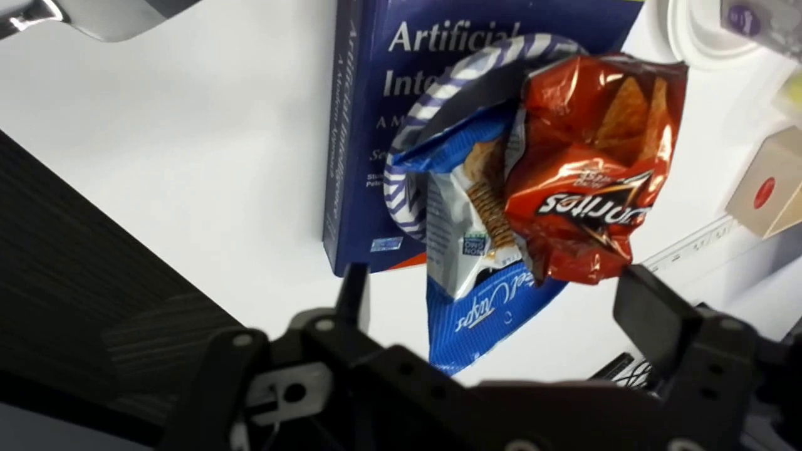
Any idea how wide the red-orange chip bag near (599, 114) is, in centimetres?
8.8 cm

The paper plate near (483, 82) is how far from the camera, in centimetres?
24.9 cm

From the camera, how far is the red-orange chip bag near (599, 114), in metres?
0.240 m

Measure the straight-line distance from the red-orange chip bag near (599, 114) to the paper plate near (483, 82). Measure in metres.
0.063 m

